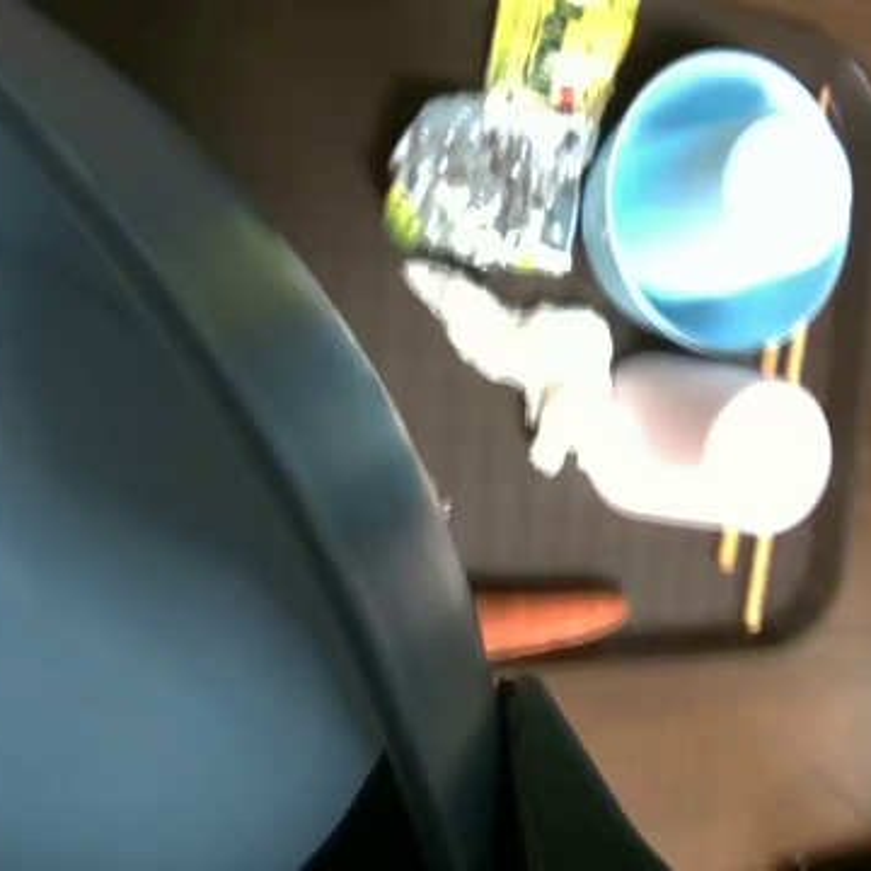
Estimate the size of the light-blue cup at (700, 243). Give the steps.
Physical size ≈ 12.2 cm
Opposite edges: (645, 328), (804, 88)
Size in the image = √((804 − 645)² + (328 − 88)²) = 288 px
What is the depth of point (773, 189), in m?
0.276
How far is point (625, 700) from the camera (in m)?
0.381
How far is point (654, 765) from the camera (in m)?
0.390
